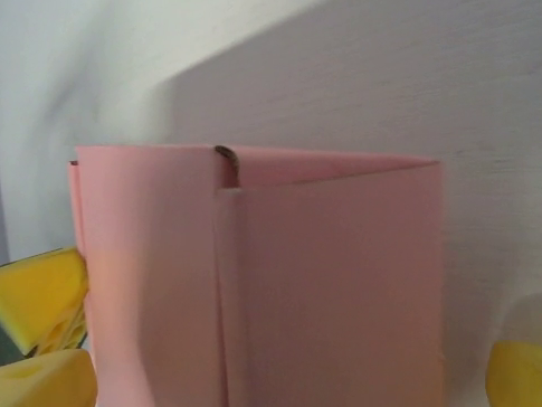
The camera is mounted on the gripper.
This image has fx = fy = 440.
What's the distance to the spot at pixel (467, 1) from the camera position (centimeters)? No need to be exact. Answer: Roughly 9 centimeters.
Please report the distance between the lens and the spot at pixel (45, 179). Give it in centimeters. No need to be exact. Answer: It's about 38 centimeters away.
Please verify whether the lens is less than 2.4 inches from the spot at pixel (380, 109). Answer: no
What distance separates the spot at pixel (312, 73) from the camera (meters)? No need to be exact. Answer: It's 0.13 meters away.
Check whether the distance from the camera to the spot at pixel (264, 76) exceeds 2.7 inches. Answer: yes
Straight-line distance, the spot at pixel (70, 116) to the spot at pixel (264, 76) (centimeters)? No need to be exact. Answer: It's about 21 centimeters.
